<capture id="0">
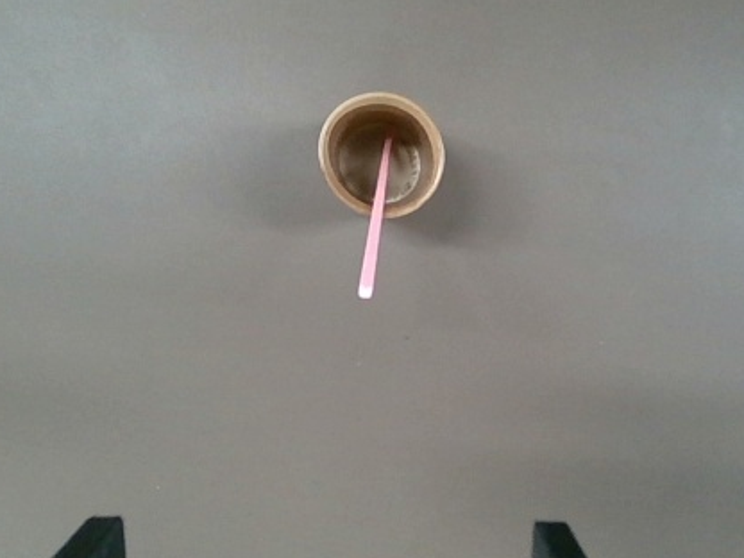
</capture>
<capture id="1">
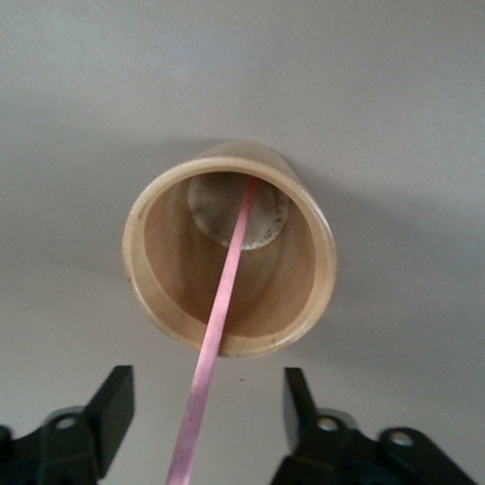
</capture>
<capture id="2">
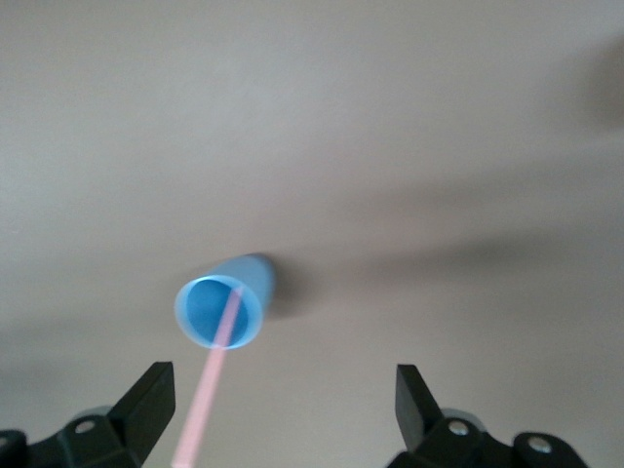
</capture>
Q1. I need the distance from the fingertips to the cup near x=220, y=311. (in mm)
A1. 288 mm

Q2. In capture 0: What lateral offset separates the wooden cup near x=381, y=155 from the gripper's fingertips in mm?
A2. right: 15 mm

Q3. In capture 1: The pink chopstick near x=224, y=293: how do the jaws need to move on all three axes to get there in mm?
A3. right: 5 mm; up: 36 mm; forward: 18 mm

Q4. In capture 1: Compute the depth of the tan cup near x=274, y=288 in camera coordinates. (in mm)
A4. 206 mm

